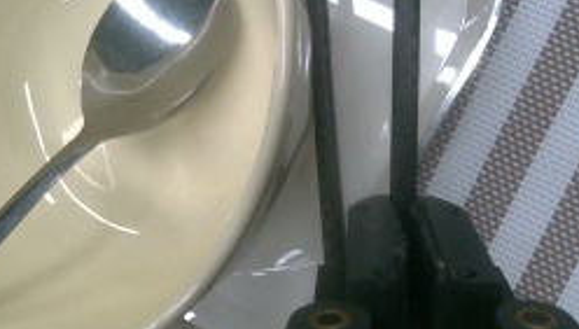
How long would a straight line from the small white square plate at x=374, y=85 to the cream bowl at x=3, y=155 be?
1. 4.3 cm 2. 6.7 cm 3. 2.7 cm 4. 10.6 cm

4. 10.6 cm

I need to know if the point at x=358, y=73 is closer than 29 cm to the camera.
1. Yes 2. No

1. Yes

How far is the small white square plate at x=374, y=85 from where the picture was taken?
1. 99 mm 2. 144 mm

2. 144 mm

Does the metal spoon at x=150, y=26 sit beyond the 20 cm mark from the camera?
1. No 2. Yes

1. No

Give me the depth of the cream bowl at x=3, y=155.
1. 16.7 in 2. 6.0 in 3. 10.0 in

2. 6.0 in

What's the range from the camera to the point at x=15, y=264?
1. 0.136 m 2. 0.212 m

1. 0.136 m

